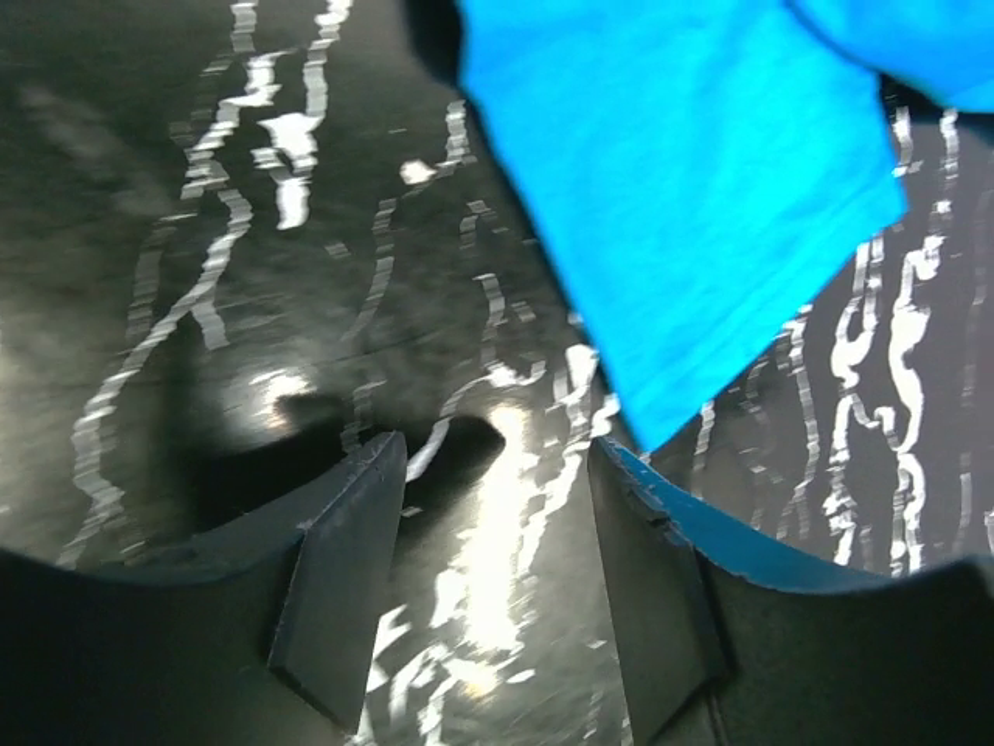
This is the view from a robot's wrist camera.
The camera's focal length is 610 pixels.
1. From the camera's view, which side of the sleeve at (934, 45), right or left, is nearer to the gripper?
Left.
2. If the teal shirt at (695, 151) had to be moved to sit on the centre marker, should it go left or right?
Left.
